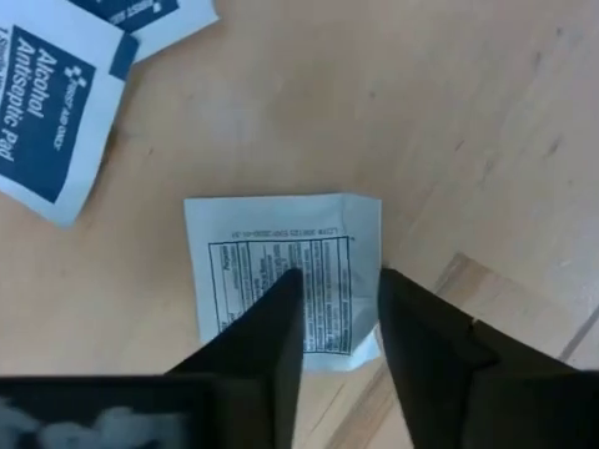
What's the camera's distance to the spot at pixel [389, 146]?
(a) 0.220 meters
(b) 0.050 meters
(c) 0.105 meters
c
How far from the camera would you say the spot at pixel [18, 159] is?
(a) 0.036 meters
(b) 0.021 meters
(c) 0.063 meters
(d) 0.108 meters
d
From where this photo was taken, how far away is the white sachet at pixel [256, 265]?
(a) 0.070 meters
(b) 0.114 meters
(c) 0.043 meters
b
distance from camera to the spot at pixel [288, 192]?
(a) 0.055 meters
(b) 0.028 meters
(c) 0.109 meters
c
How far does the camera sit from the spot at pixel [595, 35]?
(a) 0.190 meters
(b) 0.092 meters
b
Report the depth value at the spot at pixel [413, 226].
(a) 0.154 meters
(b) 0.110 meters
b
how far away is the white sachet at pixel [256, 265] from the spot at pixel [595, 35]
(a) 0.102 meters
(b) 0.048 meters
a
